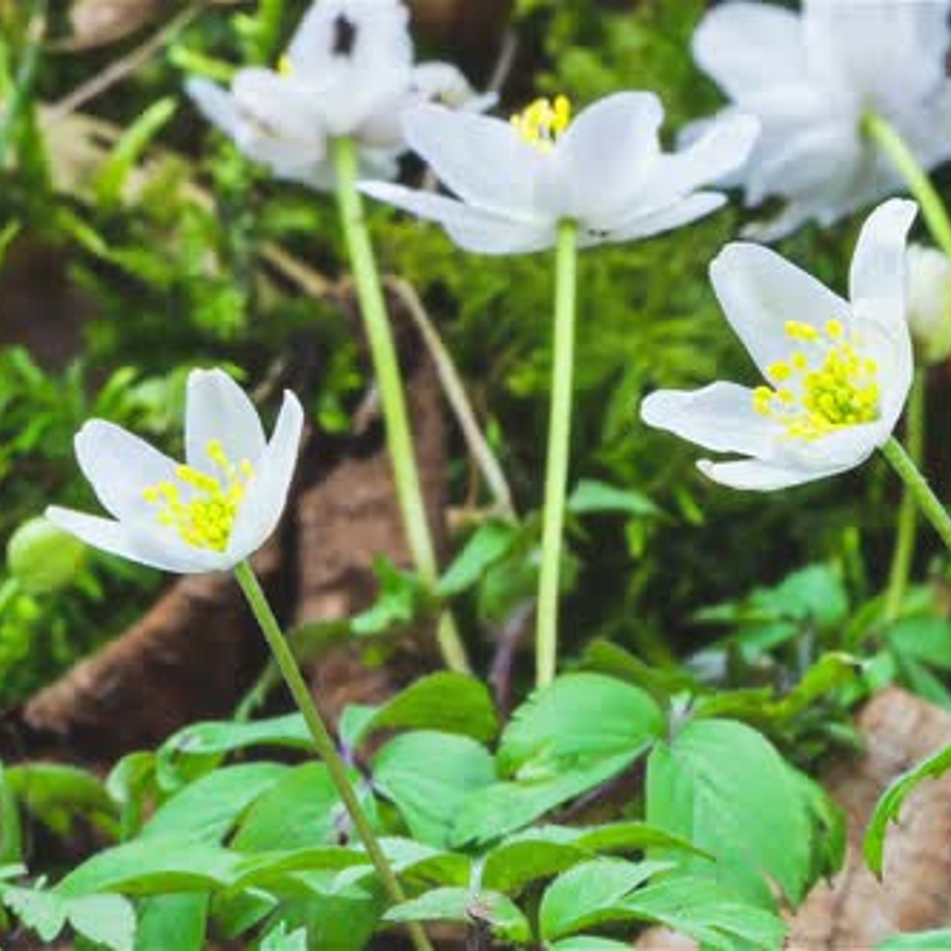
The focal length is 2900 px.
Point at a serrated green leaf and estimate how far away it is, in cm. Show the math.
Position in the image: (731, 809)
Edges: (674, 737), (800, 895)
Span in the image = sqrt((800 - 674)^2 + (895 - 737)^2) = 202 px
Real span: about 1.8 cm
Depth = focal length * real span / span in the image = 2900 * 1.8 / 202 = 25.8 cm
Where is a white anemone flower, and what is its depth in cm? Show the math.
Position in the image: (562, 173)
Edges: (362, 187), (740, 164)
Span in the image = sqrt((740 - 362)^2 + (187 - 164)^2) = 379 px
Real span: about 3.9 cm
Depth = focal length * real span / span in the image = 2900 * 3.9 / 379 = 29.8 cm
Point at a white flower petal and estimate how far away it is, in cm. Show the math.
Position in the image: (468, 221)
Edges: (359, 187), (548, 247)
Span in the image = sqrt((548 - 359)^2 + (247 - 187)^2) = 198 px
Real span: about 2.1 cm
Depth = focal length * real span / span in the image = 2900 * 2.1 / 198 = 30.8 cm
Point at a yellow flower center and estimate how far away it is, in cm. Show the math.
Position in the image: (820, 385)
Edges: (754, 411), (875, 362)
Span in the image = sqrt((875 - 754)^2 + (411 - 362)^2) = 131 px
Real span: about 1.1 cm
Depth = focal length * real span / span in the image = 2900 * 1.1 / 131 = 24.4 cm
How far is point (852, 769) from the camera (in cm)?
30.6
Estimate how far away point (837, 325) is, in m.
0.25
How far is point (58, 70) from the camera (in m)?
0.43
